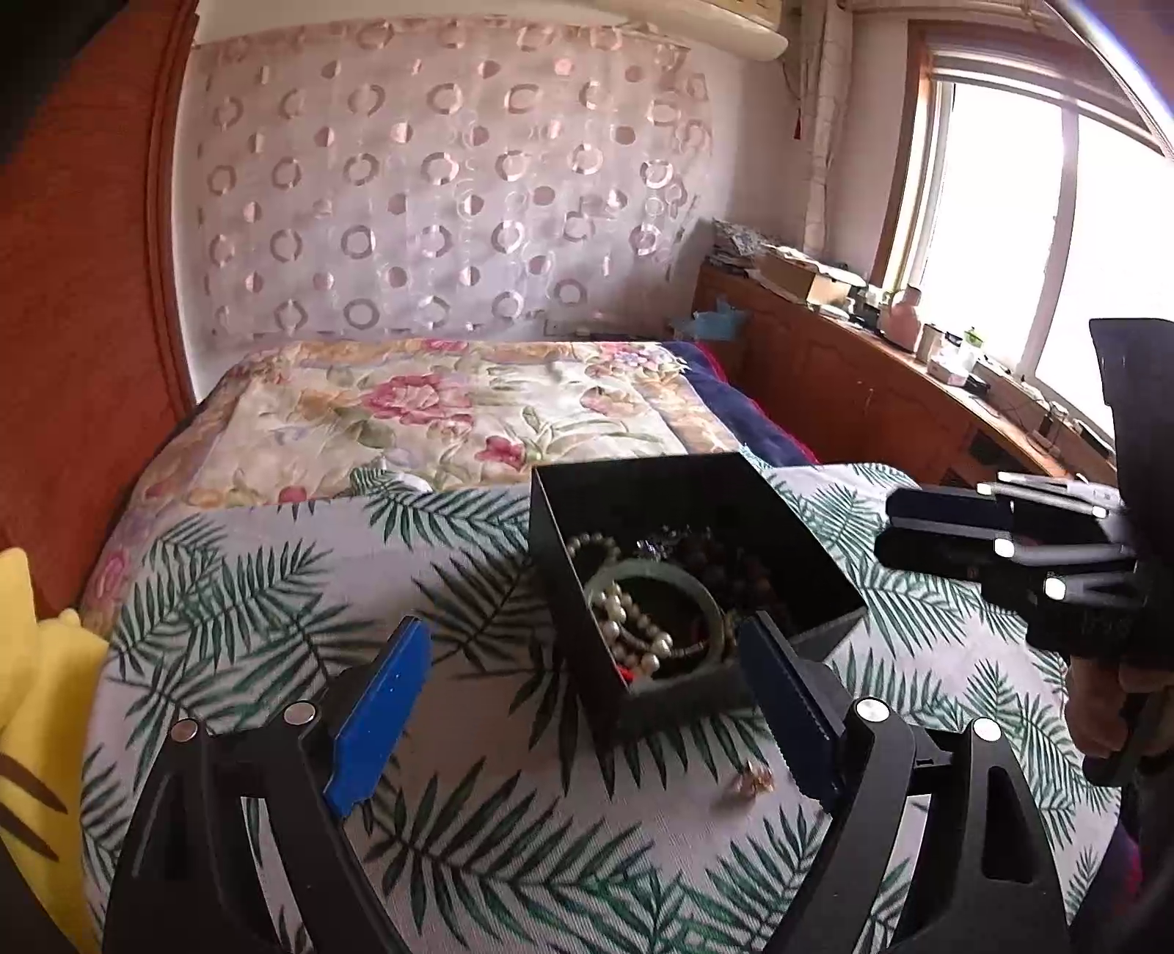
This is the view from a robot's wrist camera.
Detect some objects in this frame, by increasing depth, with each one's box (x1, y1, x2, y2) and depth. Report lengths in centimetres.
floral blanket: [82, 465, 1120, 954], 13.7 cm
black box: [529, 453, 867, 747], 24.8 cm
pearl bracelet: [566, 532, 621, 565], 24.9 cm
floral blanket: [82, 339, 740, 636], 78.7 cm
pink vase: [879, 287, 922, 352], 124.2 cm
wooden cabinet: [695, 267, 1065, 483], 131.7 cm
cardboard box: [755, 247, 864, 307], 143.4 cm

